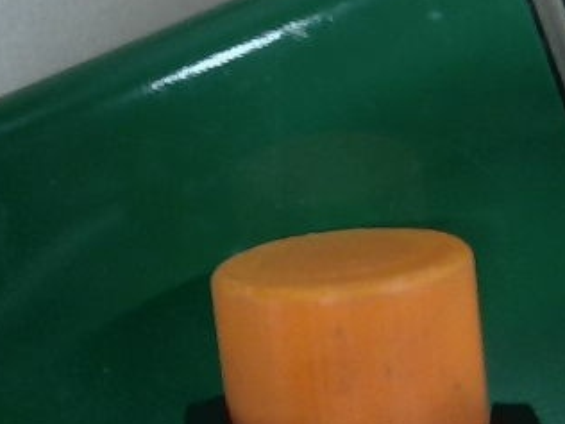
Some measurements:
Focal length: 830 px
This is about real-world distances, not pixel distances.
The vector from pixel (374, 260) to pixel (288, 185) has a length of 37 mm.
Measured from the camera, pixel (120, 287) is 180 mm away.
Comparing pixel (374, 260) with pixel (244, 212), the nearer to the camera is pixel (374, 260).
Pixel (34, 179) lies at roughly 173 mm from the camera.
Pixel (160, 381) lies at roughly 187 mm from the camera.
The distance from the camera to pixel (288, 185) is 175 mm.
